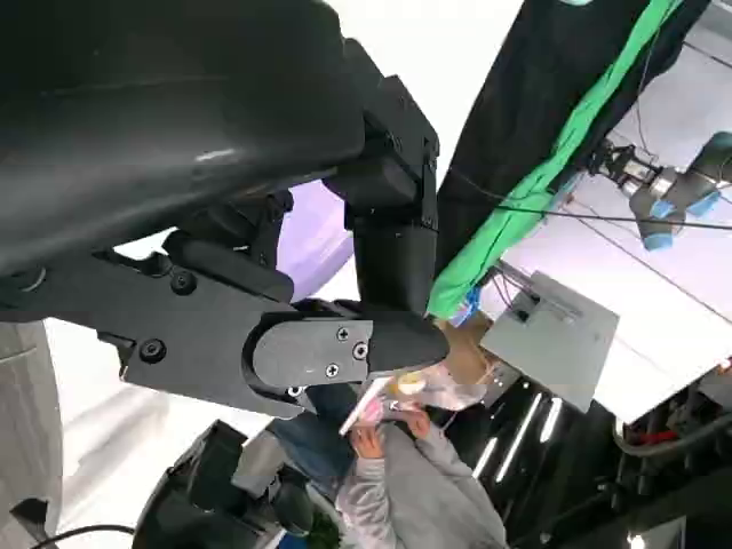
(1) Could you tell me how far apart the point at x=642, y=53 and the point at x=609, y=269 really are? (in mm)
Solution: 1462 millimeters
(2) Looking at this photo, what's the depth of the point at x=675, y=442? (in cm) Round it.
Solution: 331 centimeters
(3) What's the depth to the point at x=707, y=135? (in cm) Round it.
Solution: 168 centimeters
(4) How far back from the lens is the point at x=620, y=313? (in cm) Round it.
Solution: 214 centimeters
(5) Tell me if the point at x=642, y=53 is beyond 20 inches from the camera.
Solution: yes
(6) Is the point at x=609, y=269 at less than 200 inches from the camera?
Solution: yes
